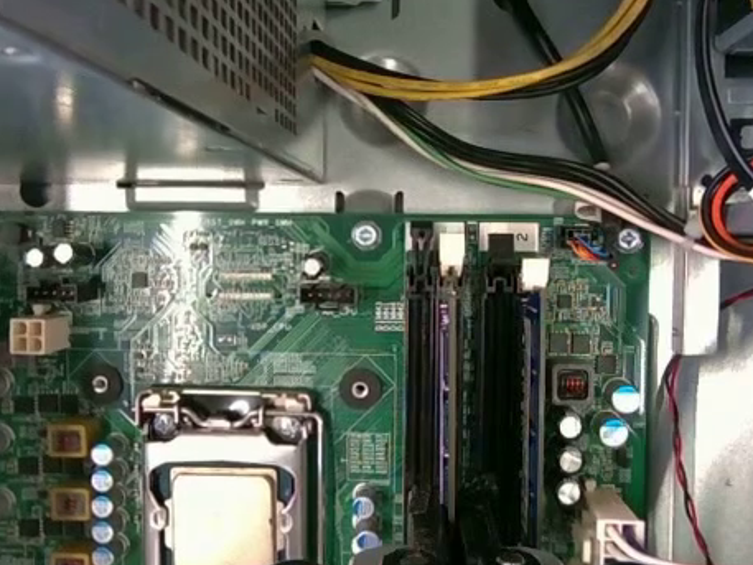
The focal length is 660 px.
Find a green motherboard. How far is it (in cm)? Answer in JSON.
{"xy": [142, 409], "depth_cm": 18.4}
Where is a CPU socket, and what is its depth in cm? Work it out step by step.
Pixel: (231, 458)
Endpoints: (144, 503), (323, 493)
Size in pixels = sqrt((323 - 144)^2 + (503 - 493)^2) = 179 px
Real size: about 5.0 cm
Depth = focal length * real size / size in pixels = 660 * 5.0 / 179 = 18.4 cm
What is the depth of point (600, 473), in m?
0.18
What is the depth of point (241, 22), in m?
0.11
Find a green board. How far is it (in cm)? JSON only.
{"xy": [198, 307], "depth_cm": 18.6}
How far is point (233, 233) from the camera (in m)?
0.18
